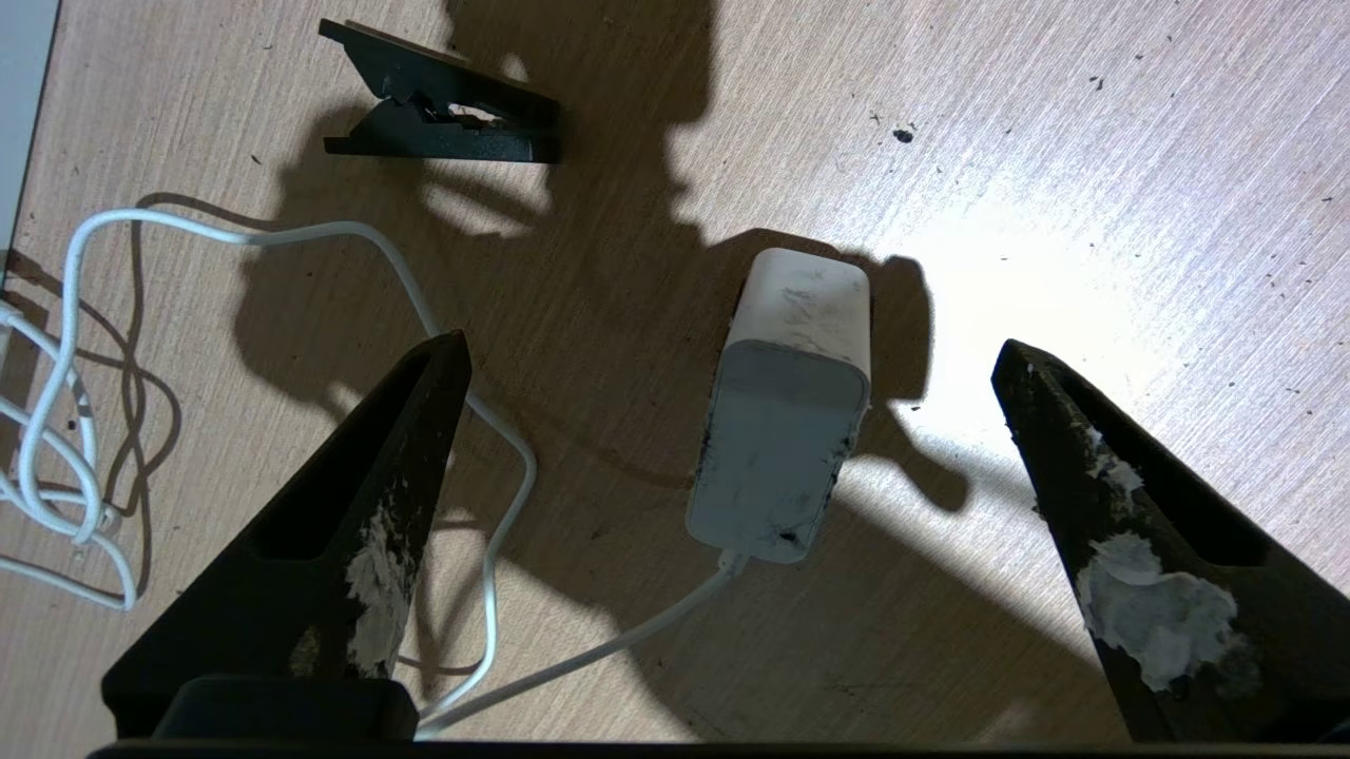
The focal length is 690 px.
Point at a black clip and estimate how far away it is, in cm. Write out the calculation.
Position in the image: (443, 111)
Edges: (436, 159), (441, 52)
Size in pixels = √((441 − 436)² + (159 − 52)²) = 107 px
Actual size ≈ 2.9 cm
Distance from the camera = focal length × actual size / size in pixels = 690 × 2.9 / 107 = 18.7 cm
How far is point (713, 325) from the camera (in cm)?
20.7
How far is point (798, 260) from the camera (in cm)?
18.0
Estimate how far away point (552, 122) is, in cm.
19.6
